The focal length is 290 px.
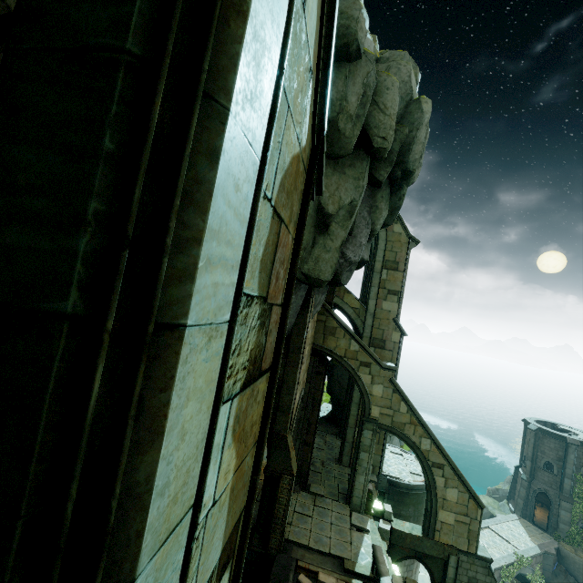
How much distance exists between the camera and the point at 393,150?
12.4 meters

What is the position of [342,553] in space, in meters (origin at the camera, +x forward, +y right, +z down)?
(11.97, 2.08, 10.75)

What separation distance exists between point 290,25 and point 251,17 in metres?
0.62

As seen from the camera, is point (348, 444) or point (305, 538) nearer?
point (305, 538)

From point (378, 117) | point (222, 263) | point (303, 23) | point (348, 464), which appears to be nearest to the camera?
point (222, 263)

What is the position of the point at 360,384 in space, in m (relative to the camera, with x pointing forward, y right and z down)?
(15.48, 3.65, 4.96)

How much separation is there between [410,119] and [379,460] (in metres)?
19.6

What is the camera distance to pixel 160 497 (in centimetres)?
103

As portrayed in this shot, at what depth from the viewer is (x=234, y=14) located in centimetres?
103

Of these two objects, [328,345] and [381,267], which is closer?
[328,345]

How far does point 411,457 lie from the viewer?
22516 millimetres

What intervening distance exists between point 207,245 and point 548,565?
4299 cm

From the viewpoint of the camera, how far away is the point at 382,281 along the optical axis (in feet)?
65.2

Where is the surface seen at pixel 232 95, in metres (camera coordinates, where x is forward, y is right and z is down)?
(1.05, -0.21, -0.71)

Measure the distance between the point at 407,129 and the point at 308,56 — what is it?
1232cm

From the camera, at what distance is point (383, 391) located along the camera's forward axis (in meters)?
15.3

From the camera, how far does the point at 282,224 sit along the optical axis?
238 cm

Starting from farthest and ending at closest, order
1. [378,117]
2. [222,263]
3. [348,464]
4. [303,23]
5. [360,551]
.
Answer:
[348,464]
[360,551]
[378,117]
[303,23]
[222,263]

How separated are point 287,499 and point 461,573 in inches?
398

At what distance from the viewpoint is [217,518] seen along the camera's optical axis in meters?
1.99

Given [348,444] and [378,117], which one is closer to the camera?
[378,117]

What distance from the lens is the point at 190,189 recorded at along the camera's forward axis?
38.4 inches

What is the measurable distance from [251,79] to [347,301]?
1948 centimetres
